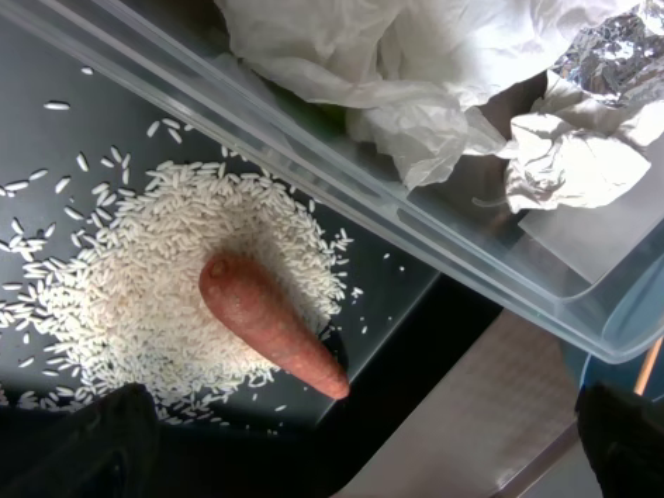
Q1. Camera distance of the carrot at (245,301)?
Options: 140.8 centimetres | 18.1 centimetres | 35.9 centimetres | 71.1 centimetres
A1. 18.1 centimetres

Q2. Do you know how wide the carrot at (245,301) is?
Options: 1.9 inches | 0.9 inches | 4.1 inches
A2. 0.9 inches

